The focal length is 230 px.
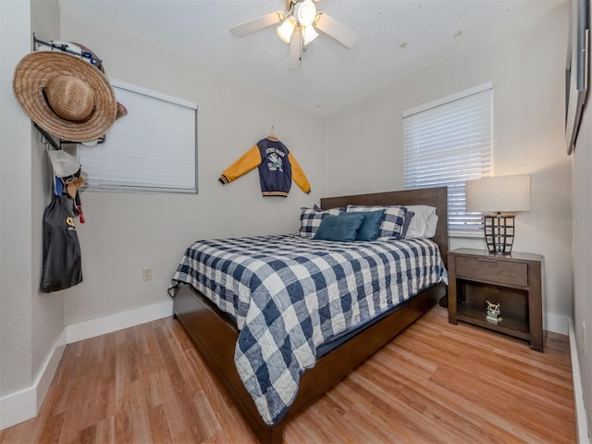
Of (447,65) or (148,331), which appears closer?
(148,331)

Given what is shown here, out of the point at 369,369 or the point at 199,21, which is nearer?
the point at 369,369

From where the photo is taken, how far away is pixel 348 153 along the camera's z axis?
132 inches

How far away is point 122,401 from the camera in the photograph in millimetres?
1182

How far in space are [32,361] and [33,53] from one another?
148 cm

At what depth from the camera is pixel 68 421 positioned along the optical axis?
3.51 ft

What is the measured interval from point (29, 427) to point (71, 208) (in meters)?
1.14

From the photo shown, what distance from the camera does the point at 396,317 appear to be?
1.65m

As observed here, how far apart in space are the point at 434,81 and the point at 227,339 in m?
3.04

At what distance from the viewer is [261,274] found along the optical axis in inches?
41.7

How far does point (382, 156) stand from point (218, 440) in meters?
2.98

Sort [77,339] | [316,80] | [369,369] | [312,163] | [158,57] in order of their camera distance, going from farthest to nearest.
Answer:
[312,163]
[316,80]
[158,57]
[77,339]
[369,369]

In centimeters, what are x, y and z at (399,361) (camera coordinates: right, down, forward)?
(65, 87, 147)

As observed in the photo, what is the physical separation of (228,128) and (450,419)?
289 cm

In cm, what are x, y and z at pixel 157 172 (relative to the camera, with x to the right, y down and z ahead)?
(-129, -46, 219)

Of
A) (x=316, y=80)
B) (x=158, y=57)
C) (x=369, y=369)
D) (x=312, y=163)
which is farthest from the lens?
(x=312, y=163)

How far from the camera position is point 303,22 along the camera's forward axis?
5.10 ft

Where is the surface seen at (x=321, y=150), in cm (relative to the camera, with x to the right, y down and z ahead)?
(39, -111, 363)

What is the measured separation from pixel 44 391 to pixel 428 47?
3732 millimetres

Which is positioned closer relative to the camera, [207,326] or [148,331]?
[207,326]

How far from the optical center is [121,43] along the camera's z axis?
6.61ft

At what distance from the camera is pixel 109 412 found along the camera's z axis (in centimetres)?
112

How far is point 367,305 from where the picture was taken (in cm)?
138
